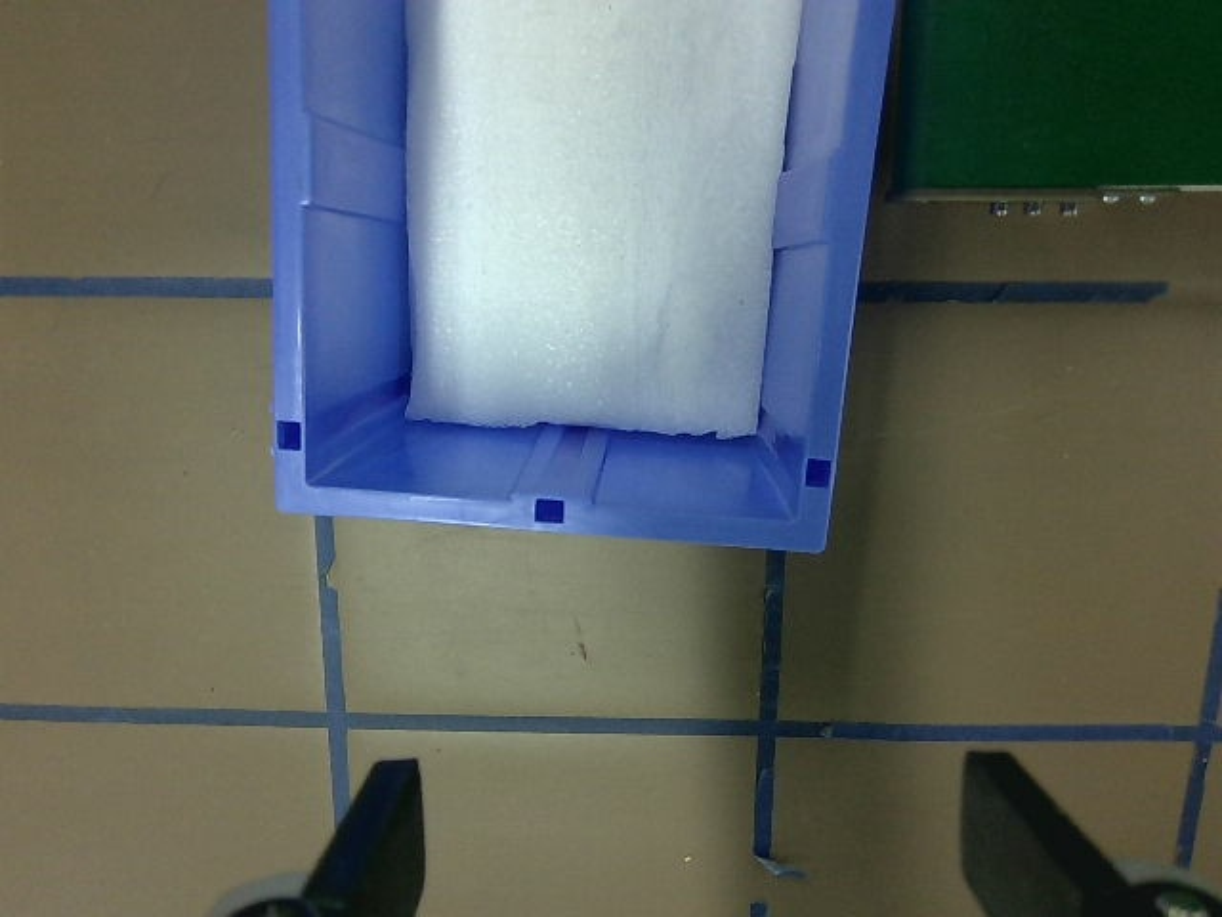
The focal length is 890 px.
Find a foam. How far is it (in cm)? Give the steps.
Location: (596, 142)
Endpoints: (409, 218), (770, 218)
Size in pixels = 770 - 409 = 361 px
Physical size ~ 15.9 cm
Depth = focal length * physical size / size in pixels = 890 * 15.9 / 361 = 39.2 cm
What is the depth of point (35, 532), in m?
0.47
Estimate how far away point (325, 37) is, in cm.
30.2
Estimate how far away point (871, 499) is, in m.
0.46
